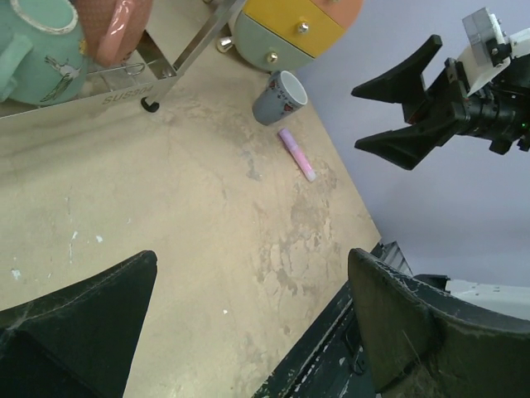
Input: If the grey cup seen at (284,95) were moved halfway toward the mug seen at (43,45), would it then be right of the mug seen at (43,45) in the camera's view? Answer in JSON.
Output: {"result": "yes"}
Input: After exchanging the two side halves of this picture, would the right half contain the mug seen at (43,45)? Answer in JSON.
Output: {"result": "yes"}
Input: If something is placed just left of the handle seen at (21,46) in the picture, is it on the side of the handle seen at (21,46) that faces the grey cup seen at (284,95)? Answer in JSON.
Output: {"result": "no"}
Input: Suppose a cable pulls the mug seen at (43,45) and the grey cup seen at (284,95) toward the lens at the same speed. Does the grey cup seen at (284,95) arrive first? Answer in JSON.
Output: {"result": "no"}
Input: Mirror this picture across its vertical midline: is the dish rack seen at (141,84) now left or right of centre? Answer in JSON.
Output: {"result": "right"}
